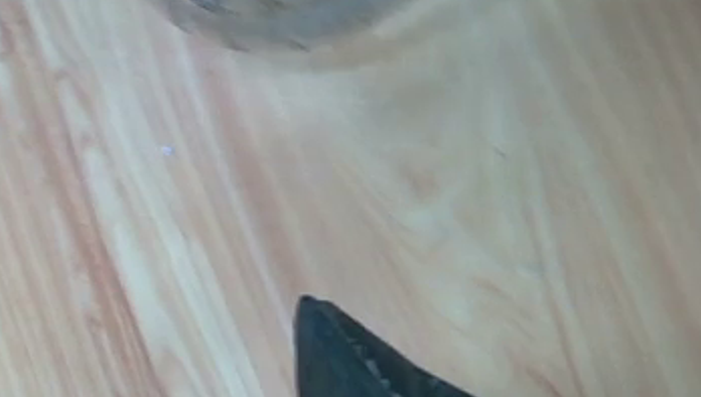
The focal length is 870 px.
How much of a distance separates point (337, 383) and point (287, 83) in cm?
15.5

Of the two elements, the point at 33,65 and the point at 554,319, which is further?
the point at 33,65

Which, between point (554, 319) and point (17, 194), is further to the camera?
point (17, 194)

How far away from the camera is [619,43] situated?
0.789 feet

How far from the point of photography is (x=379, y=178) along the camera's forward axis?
0.256 meters

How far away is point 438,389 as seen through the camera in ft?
0.352

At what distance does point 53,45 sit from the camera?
11.09 inches

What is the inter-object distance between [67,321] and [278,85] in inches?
4.26

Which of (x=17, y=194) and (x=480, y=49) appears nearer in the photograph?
(x=480, y=49)

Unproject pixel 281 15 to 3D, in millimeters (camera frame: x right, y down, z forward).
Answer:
(-22, -55, 262)

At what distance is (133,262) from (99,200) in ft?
0.079

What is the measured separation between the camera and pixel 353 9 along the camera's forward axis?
0.257 meters

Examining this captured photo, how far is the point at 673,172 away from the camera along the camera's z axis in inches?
9.40

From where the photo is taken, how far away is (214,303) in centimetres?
27.0

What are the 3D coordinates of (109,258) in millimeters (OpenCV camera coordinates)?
(-80, 20, 279)

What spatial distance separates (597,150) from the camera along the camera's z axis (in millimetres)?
243

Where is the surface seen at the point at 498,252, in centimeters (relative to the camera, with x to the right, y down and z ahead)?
(3.8, 1.5, 24.9)

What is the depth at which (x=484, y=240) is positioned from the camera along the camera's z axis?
25.0cm

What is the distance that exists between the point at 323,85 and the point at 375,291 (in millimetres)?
62

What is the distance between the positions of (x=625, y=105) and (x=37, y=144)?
180mm
